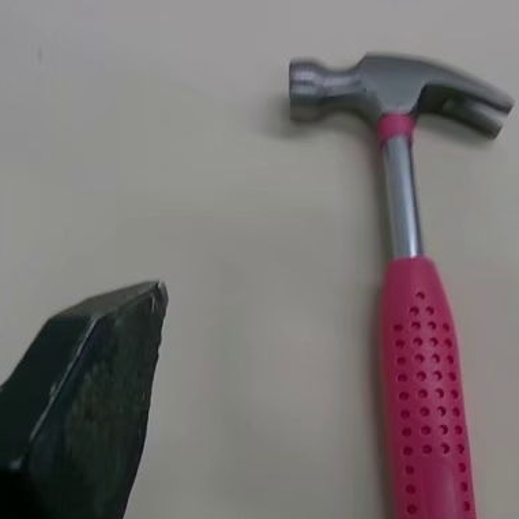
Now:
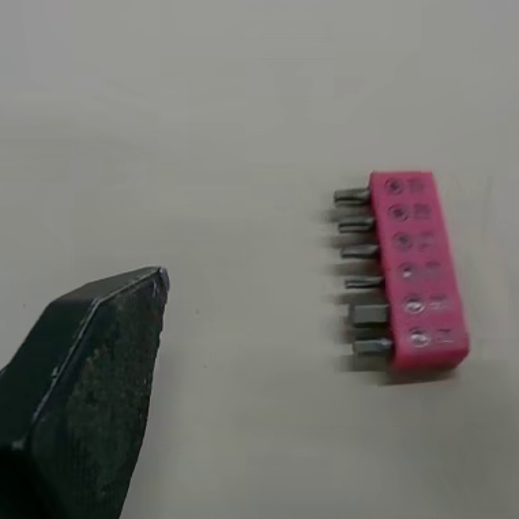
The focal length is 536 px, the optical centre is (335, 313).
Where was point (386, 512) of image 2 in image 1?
out of view
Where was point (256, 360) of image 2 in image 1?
out of view
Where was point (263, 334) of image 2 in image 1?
out of view
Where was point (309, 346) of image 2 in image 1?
out of view
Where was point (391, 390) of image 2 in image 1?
out of view
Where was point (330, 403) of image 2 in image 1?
out of view
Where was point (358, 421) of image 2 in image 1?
out of view
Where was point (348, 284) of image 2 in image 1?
out of view
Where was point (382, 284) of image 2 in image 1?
out of view
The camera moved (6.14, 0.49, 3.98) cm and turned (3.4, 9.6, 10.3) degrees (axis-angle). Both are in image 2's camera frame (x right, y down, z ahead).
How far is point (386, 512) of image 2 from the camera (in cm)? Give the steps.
Match in image 1: out of view, so can't triangulate
Depth by eye ≈ 10.0 cm
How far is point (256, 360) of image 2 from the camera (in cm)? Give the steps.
Match in image 1: out of view, so can't triangulate
Depth by eye ≈ 11.7 cm
